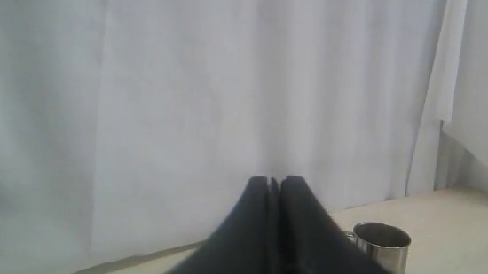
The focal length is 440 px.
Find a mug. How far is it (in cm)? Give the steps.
Pixel: (385, 242)
Edges: (358, 223), (406, 258)
Apparent size = sqrt((406 - 358)^2 + (258 - 223)^2) = 59 px
Actual size ≈ 8.6 cm
Depth = focal length * actual size / apparent size = 440 * 8.6 / 59 = 64.1 cm
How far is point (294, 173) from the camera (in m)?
0.839
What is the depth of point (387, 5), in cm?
89.1
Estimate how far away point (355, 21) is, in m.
0.851
